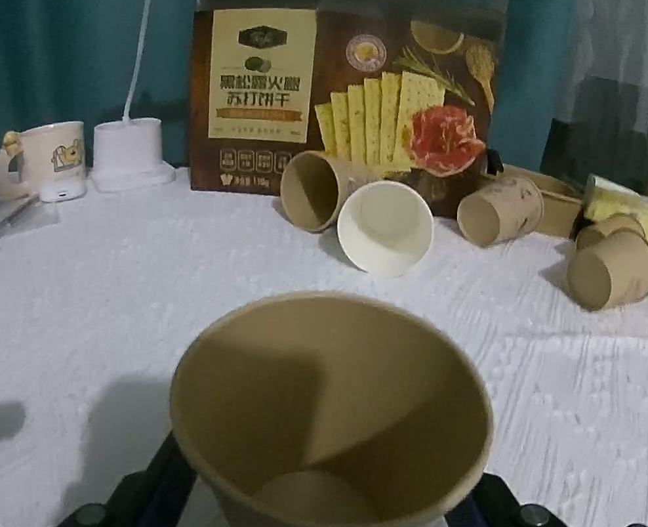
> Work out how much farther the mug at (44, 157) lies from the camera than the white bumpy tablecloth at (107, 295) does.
~0.155 m
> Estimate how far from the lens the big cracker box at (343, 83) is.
~0.394 m
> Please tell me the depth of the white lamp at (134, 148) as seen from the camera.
~0.462 m
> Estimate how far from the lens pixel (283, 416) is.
~0.127 m
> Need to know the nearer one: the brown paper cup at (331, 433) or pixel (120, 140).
the brown paper cup at (331, 433)
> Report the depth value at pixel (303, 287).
~0.285 m
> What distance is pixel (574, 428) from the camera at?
~0.181 m
